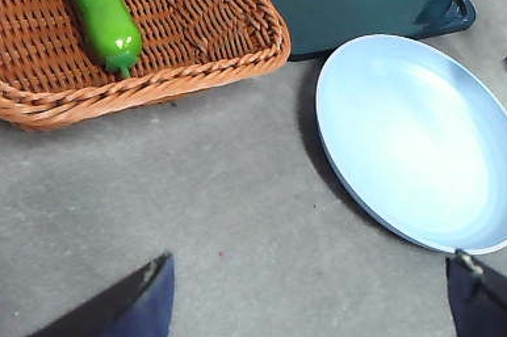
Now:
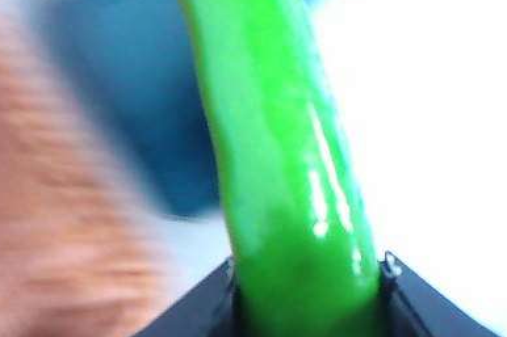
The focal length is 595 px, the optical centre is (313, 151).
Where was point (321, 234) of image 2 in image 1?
out of view
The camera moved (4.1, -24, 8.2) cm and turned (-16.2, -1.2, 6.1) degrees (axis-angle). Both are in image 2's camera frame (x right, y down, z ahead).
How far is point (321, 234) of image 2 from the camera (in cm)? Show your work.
Match in image 1: out of view, so can't triangulate
Estimated depth ≈ 10.5 cm
